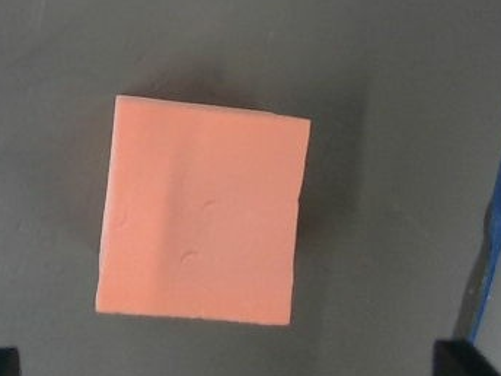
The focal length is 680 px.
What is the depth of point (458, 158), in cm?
26.4
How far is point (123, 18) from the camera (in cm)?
25.1
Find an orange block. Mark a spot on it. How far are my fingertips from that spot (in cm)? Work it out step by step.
Where the fingertips would meet: at (222, 359), depth ≈ 16.0 cm
Orange block: at (206, 178), depth ≈ 19.8 cm
Forward = object depth - fingertip depth = 19.8 - 16.0 = 3.8 cm
Right of the fingertips ≈ -0.2 cm
Down from the fingertips ≈ -3.9 cm
Straight-line distance = sqrt(forward^2 + right^2 + down^2) = sqrt(3.8^2 + (-0.2)^2 + (-3.9)^2) = 5.4 cm
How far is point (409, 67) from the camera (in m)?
0.26
